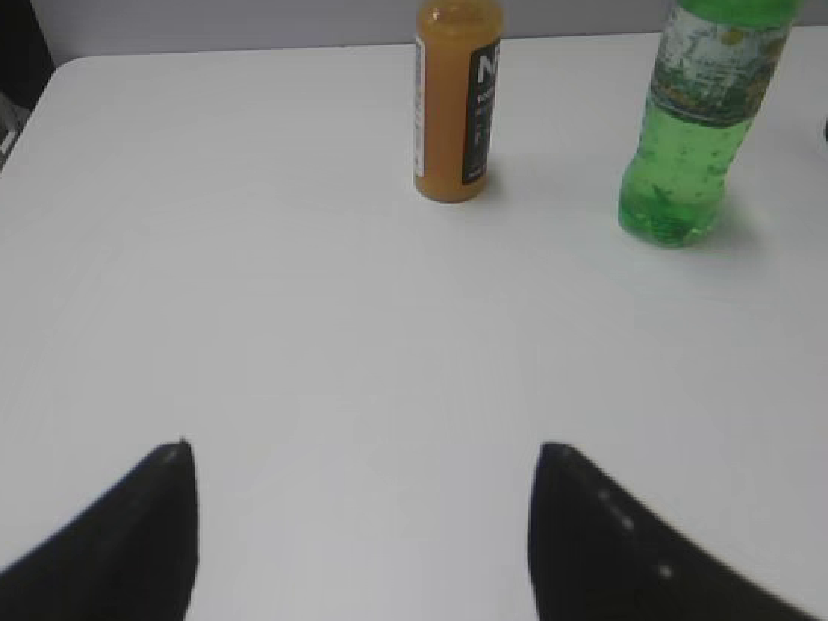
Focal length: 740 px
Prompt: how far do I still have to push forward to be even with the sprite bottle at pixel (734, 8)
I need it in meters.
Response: 0.270 m

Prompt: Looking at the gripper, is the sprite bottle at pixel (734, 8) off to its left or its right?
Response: Right

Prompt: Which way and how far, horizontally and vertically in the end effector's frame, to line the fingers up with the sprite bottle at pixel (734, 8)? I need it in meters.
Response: Right: 0.174 m; up: 0.078 m

